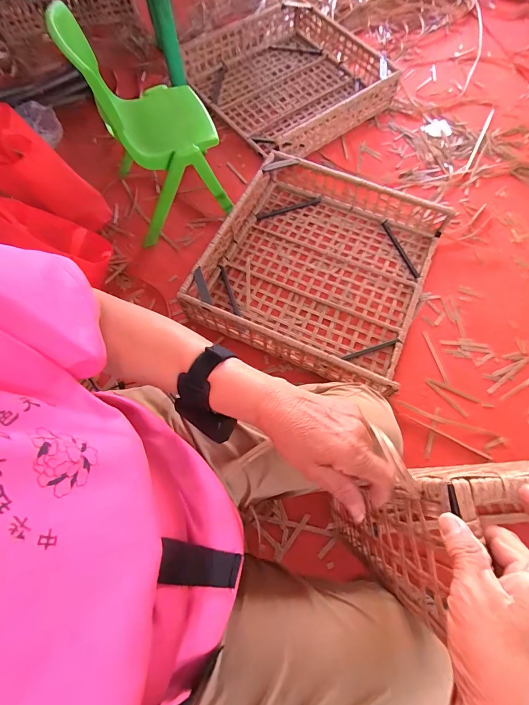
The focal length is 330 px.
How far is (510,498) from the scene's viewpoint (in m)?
0.255

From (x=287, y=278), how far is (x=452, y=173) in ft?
2.534

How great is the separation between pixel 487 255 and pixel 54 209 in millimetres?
1360

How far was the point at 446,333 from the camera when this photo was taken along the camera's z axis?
0.980 meters

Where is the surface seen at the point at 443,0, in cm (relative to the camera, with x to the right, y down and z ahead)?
(86.1, -169.0, 149.9)

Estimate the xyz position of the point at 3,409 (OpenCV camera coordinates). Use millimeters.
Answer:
(-153, 33, 204)

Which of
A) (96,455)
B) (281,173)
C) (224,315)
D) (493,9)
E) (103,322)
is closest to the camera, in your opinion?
(96,455)

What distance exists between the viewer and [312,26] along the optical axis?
1298mm

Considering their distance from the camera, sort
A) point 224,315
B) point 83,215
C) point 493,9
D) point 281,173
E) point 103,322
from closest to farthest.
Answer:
point 103,322 < point 224,315 < point 83,215 < point 281,173 < point 493,9

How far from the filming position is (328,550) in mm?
792

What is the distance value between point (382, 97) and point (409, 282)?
2.543 ft

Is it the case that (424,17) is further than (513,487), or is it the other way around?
(424,17)

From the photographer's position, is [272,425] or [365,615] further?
[365,615]

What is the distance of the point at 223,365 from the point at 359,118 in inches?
52.85

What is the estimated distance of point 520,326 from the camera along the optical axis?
0.982 meters

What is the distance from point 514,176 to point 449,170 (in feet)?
0.790

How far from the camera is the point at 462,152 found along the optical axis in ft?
3.998

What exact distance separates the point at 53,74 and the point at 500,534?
5.371ft

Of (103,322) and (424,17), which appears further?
(424,17)

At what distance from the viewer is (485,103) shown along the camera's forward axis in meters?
1.304

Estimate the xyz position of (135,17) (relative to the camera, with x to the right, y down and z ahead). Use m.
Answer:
(-0.492, -1.281, 1.246)

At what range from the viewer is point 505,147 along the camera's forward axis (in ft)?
3.992

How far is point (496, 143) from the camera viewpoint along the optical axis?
1.221 meters
